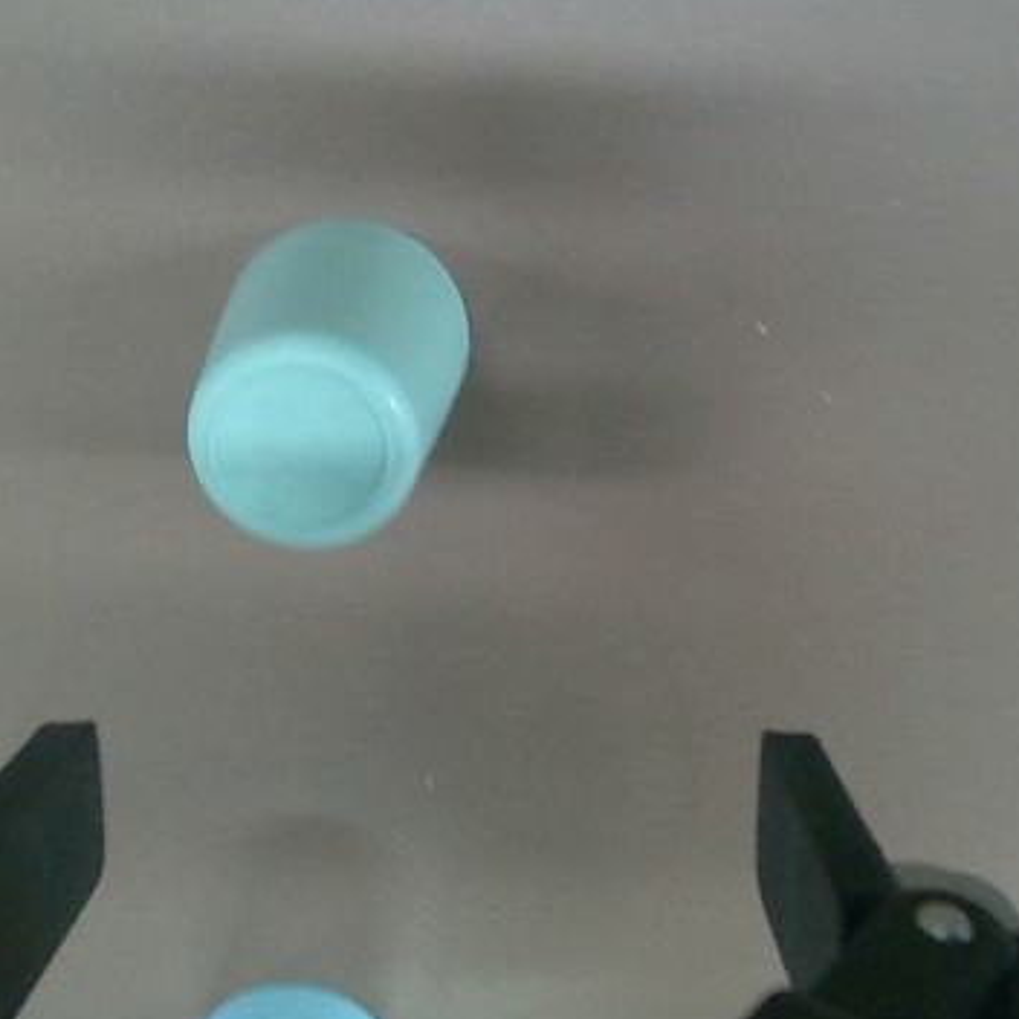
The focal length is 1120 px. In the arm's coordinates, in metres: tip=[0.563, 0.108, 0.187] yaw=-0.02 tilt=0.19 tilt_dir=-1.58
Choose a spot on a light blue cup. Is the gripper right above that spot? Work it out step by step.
Light blue cup: at (337, 366)
Going straight down, the gripper lands at: (469, 368)
Offset right in the image ≈ -0.028 m
Offset up in the image ≈ 0.024 m
Image right, in the arm's axes = (cos(yaw), sin(yaw)) = (cos(-0.02), sin(-0.02)) = (1.000, -0.020)
Image up, in the arm's axes = (-sin(yaw), cos(yaw)) = (0.020, 1.000)
Move = offset right * image right + offset up * image up = -0.028 * (1.000, -0.020) + 0.024 * (0.020, 1.000) = (-0.028, 0.025) m
Target = tip + move = (0.563, 0.108) + (-0.028, 0.025) = (0.535, 0.133) m
Length of the move = sqrt((-0.028)^2 + 0.025^2) = 0.038 m
Lined up (within 0.02 m)? 0.038 >= 0.02, so no
